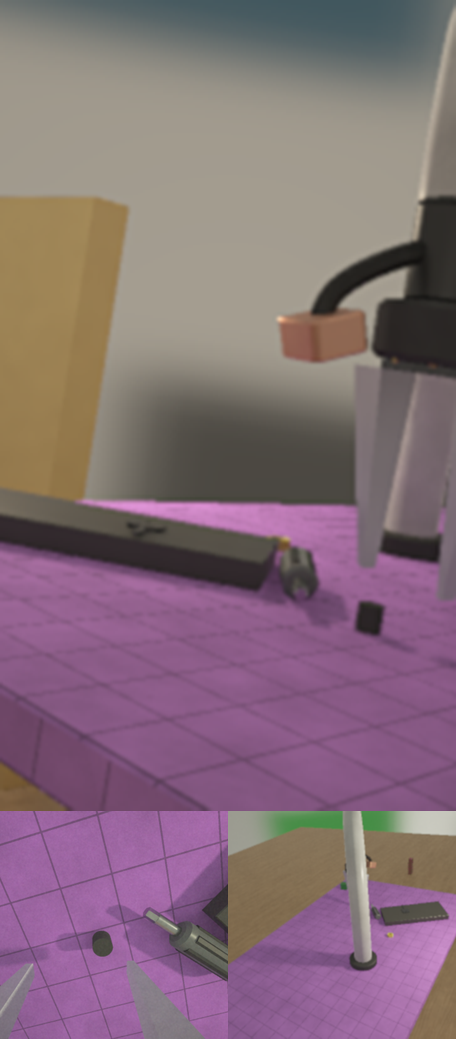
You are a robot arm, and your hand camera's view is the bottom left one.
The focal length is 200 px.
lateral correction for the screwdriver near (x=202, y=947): 9 centimetres right
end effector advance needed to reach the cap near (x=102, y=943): 2 centimetres
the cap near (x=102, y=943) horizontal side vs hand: Right
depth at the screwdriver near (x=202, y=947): 15 centimetres
